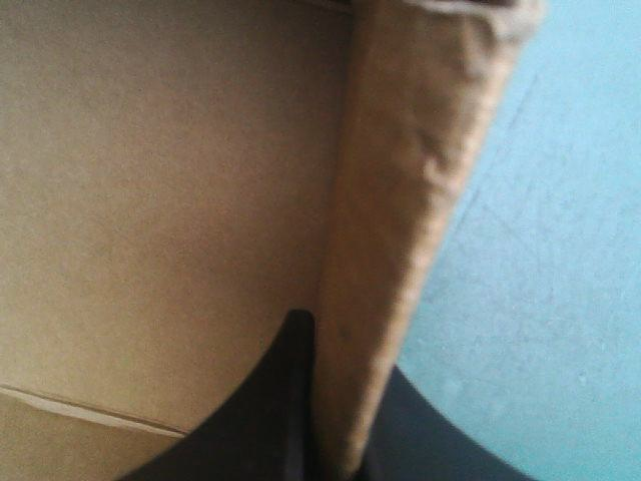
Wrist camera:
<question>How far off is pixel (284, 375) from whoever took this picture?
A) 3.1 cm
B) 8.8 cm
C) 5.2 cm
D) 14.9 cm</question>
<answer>B) 8.8 cm</answer>
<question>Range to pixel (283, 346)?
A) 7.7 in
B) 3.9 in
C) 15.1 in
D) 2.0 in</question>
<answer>B) 3.9 in</answer>
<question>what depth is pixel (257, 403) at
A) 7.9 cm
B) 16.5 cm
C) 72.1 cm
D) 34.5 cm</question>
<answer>A) 7.9 cm</answer>
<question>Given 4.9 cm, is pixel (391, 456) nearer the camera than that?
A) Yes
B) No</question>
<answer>B) No</answer>
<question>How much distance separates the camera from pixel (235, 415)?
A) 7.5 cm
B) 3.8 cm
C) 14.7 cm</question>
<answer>A) 7.5 cm</answer>
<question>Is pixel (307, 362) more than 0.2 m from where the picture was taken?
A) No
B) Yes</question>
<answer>A) No</answer>
